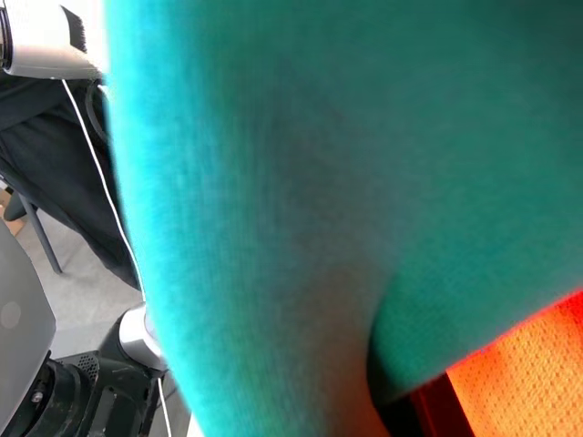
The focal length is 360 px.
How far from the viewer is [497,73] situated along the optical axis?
51 mm

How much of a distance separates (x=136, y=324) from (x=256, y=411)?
400 millimetres

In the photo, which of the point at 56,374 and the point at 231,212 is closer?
the point at 231,212

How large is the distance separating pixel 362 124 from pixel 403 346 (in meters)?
0.04

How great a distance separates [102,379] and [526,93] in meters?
0.41

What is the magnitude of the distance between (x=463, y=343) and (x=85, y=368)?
39.2 centimetres

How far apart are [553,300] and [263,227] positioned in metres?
0.05

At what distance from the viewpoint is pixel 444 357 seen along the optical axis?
0.202 feet

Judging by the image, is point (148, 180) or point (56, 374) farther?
point (56, 374)

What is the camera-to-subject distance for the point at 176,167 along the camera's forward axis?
4.8 cm

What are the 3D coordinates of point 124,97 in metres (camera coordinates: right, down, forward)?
(-0.021, -0.016, 0.046)

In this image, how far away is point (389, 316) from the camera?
0.197ft

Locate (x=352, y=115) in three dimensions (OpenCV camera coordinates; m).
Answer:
(0.009, -0.015, 0.051)

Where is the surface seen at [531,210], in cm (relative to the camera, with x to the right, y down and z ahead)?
(3.9, -0.1, 5.6)

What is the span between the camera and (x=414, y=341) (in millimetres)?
61

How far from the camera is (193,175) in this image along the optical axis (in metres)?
0.05

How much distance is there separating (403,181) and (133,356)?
43.1 centimetres

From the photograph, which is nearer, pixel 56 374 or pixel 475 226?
pixel 475 226

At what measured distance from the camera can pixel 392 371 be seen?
0.06 metres

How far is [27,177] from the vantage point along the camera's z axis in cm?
78.0

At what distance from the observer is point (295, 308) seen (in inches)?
2.13
